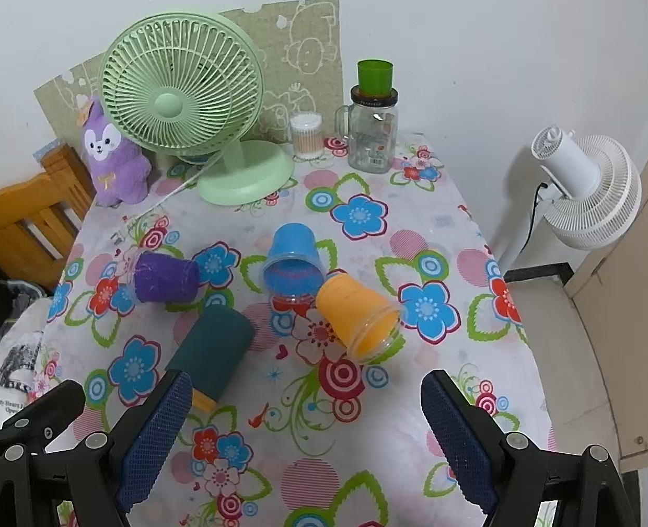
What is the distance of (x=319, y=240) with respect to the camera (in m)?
0.45

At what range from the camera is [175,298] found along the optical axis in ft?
1.23

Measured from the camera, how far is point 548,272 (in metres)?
1.20

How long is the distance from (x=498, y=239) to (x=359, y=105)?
2.404 ft

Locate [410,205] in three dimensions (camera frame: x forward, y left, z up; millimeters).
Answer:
(482, -134, 90)

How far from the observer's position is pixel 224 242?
0.46 meters

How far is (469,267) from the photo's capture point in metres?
0.41

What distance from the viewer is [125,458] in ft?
0.20

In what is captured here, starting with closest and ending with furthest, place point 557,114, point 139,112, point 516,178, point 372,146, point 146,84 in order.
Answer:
point 146,84
point 139,112
point 372,146
point 557,114
point 516,178

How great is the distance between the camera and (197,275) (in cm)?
40.1

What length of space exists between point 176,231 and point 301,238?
0.24 metres

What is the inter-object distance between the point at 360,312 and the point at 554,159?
54.0cm

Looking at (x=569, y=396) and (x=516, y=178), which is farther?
(x=569, y=396)

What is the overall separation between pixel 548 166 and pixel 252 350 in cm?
65.4

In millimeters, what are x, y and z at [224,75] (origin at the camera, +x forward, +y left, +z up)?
(300, 105, 211)

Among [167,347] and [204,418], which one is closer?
[204,418]

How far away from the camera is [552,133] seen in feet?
1.66

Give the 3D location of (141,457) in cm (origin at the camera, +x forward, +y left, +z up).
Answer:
(6.7, 5.1, -5.3)

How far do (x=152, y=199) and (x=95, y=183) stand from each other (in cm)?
12.6

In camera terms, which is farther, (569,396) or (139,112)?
(569,396)

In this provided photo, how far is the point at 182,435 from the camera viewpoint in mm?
292

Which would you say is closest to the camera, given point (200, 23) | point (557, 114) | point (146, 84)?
point (200, 23)

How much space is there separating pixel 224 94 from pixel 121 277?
12.41 inches
